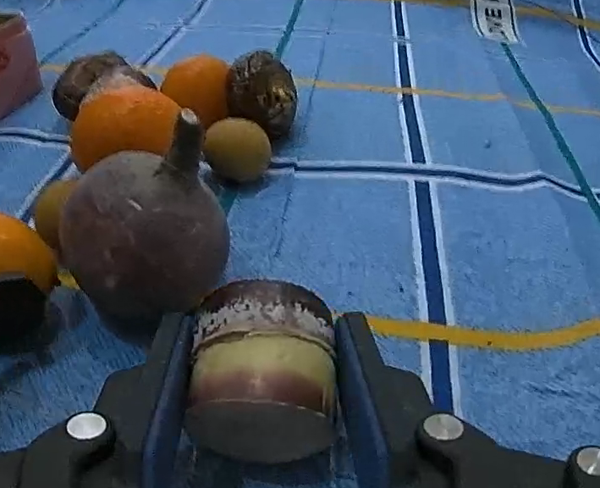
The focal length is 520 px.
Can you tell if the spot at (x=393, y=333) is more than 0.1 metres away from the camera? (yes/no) Yes
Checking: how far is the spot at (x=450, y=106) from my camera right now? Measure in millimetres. Roughly 250 millimetres from the viewpoint.
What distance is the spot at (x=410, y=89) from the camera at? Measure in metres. It's about 0.264 metres away.
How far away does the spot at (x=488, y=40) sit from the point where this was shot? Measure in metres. Close to 0.334 metres.
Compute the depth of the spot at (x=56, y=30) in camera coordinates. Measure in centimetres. The spot at (x=56, y=30) sits about 34.7 centimetres away.
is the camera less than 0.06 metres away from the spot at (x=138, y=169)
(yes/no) No
